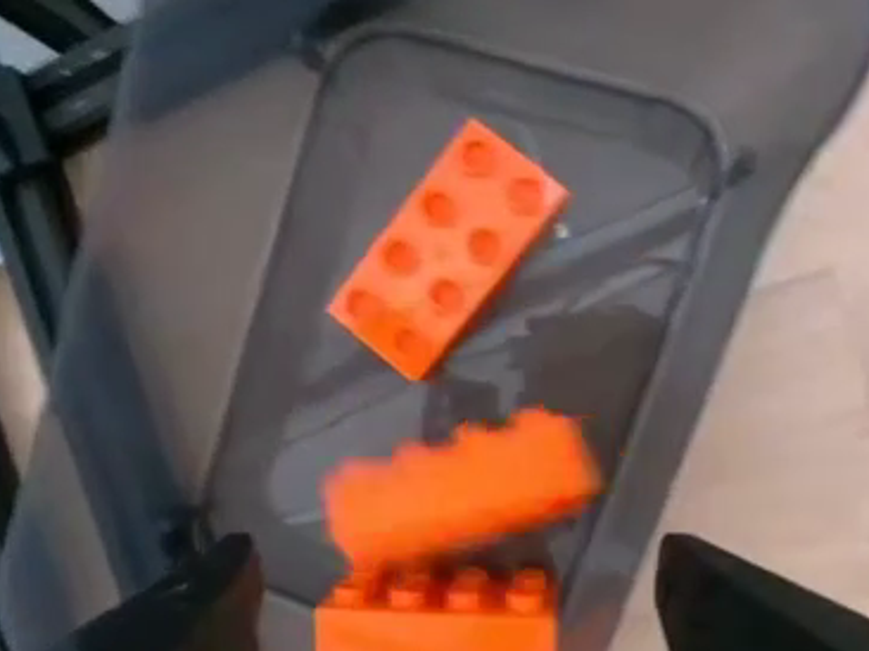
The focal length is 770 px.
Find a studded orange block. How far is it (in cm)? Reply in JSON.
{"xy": [483, 203], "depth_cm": 19.0}
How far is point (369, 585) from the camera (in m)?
0.210
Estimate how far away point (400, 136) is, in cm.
23.1
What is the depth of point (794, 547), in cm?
21.3
